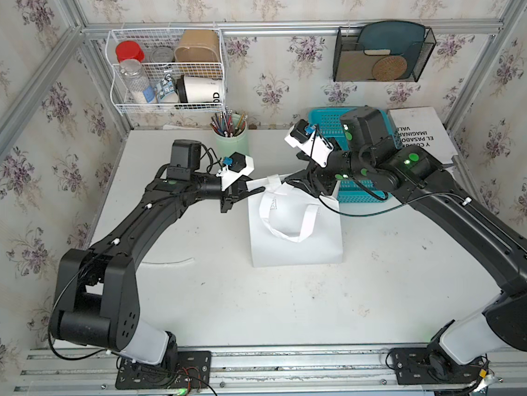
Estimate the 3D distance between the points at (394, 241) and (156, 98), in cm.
78.7
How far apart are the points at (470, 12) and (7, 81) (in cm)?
117.8
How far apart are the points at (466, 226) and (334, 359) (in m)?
0.490
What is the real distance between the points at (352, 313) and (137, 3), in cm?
99.1
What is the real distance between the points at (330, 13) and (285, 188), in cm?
56.7
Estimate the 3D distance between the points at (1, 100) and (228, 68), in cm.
58.2
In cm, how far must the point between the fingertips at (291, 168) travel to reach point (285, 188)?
4.7
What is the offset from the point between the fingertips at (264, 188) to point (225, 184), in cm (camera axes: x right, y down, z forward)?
-8.3, -1.5, -6.1
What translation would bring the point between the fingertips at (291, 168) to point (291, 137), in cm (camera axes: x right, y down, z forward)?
-0.4, -5.9, -10.2
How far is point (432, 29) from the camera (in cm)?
94.6
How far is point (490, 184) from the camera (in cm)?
106.6
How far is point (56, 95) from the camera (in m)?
0.888
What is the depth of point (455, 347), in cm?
61.6
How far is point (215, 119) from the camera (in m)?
1.030
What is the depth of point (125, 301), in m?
0.444
